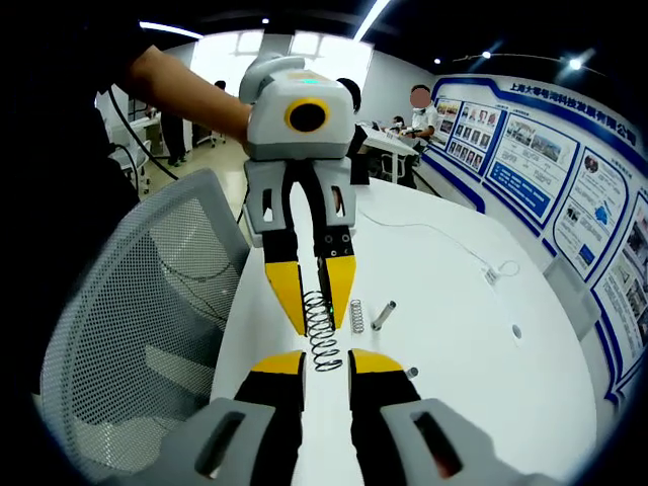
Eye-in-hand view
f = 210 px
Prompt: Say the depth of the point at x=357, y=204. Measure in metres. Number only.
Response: 0.597

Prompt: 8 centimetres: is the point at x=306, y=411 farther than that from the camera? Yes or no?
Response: yes

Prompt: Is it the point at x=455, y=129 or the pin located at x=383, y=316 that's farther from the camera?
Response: point at x=455, y=129

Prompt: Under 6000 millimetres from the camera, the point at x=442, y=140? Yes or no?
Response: yes

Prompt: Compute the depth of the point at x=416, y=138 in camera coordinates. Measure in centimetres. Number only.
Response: 216.0

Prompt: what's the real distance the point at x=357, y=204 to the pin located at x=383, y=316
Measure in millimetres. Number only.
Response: 392

